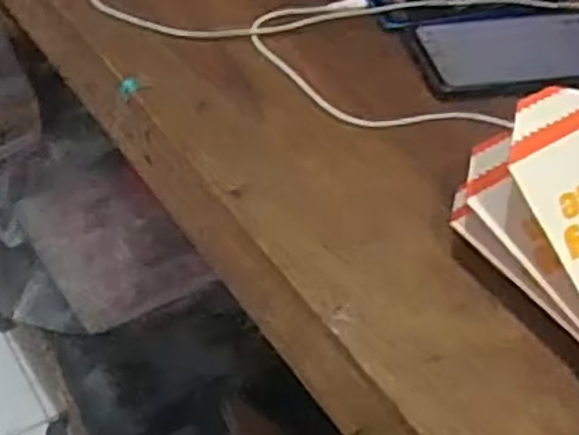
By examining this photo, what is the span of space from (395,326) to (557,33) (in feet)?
0.939

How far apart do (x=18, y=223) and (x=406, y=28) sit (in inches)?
30.66

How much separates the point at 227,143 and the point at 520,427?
251 mm

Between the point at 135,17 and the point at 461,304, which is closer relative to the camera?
the point at 461,304

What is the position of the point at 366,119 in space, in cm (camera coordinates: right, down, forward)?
(5.2, -6.9, 59.9)

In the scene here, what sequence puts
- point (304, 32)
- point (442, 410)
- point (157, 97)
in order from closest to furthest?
point (442, 410), point (157, 97), point (304, 32)

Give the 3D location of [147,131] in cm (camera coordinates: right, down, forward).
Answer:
(-9.8, -6.0, 56.9)

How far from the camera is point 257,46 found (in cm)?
62.6

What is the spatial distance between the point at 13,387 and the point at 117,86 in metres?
0.921

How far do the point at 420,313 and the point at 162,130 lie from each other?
20.4 centimetres

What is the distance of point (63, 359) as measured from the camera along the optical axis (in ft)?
3.753

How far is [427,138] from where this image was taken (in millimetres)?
587

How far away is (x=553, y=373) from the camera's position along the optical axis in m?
0.481

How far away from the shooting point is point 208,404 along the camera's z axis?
3.730 feet

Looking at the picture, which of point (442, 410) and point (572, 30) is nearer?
point (442, 410)

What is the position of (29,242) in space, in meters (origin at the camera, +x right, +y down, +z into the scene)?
(-0.394, 0.039, 1.222)

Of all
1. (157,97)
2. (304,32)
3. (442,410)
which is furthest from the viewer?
(304,32)

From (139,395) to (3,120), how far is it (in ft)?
1.575

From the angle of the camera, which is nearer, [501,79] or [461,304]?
[461,304]

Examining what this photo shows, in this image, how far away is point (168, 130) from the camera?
0.559m

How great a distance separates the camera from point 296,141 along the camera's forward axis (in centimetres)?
58.3

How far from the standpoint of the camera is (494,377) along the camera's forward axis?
1.559 feet

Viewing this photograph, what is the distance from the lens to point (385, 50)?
2.097 feet
